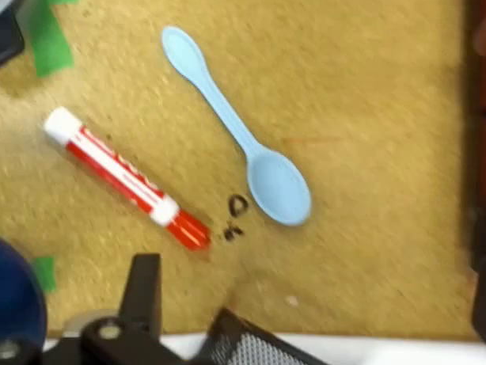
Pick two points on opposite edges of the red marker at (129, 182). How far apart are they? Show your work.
Actual size ≈ 12.4 cm
Opposite edges: (49, 114), (206, 247)
Size in pixels = sqrt((206 - 49)^2 + (247 - 114)^2) = 206 px
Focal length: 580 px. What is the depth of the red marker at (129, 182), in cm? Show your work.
Distance = focal length * actual size / size in pixels = 580 * 12.4 / 206 = 34.9 cm
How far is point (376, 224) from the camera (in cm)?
38.9
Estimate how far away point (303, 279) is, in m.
0.381
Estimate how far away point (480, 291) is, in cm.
15.7
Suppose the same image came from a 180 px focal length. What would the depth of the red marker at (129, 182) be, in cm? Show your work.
Distance = focal length * actual size / size in pixels = 180 * 12.4 / 206 = 10.8 cm
